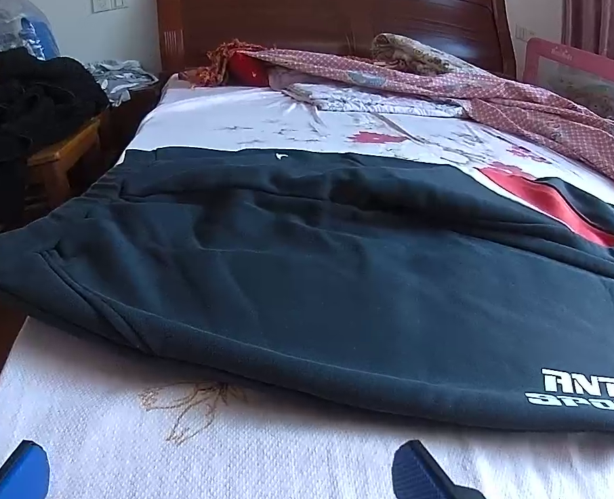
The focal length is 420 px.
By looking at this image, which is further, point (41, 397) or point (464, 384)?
point (464, 384)

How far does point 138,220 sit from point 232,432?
19.7cm

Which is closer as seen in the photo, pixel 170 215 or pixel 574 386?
pixel 574 386

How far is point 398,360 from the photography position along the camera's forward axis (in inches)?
8.32

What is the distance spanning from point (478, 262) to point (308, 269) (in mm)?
141

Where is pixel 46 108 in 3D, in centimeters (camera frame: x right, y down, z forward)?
(-55.9, -35.3, 77.7)

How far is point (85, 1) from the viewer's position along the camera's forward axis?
1501 millimetres

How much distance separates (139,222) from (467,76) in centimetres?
125.1

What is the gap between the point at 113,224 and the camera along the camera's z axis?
0.952 feet

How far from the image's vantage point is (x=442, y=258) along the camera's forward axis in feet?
1.020

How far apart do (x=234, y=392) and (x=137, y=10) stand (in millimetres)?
1958

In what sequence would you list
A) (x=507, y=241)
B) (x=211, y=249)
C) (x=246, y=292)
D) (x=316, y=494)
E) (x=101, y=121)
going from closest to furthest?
(x=316, y=494) → (x=246, y=292) → (x=211, y=249) → (x=507, y=241) → (x=101, y=121)

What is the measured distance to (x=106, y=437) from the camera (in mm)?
151

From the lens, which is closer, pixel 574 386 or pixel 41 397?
pixel 41 397

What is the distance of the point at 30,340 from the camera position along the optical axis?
0.197 meters

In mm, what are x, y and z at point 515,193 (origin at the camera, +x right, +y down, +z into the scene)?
(264, -80, 478)

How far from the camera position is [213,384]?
7.34 inches

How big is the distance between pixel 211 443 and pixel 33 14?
123.8 centimetres

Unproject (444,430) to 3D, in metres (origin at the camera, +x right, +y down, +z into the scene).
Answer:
(0.068, 0.080, 0.176)

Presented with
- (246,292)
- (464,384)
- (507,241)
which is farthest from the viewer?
(507,241)

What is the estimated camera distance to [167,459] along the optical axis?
0.482ft

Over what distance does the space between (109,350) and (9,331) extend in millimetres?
986

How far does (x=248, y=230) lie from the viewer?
311mm
